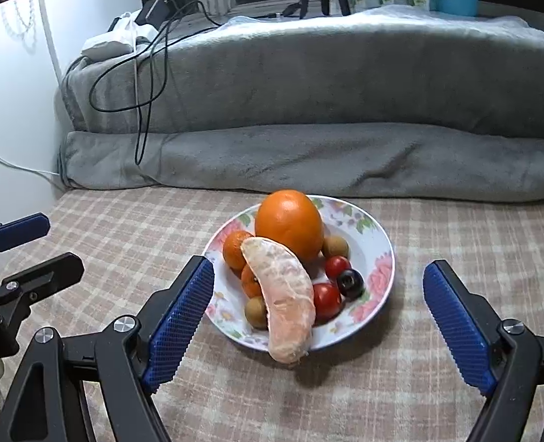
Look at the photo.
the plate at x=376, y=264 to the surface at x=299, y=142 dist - 190 mm
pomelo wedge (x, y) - x=283, y=304
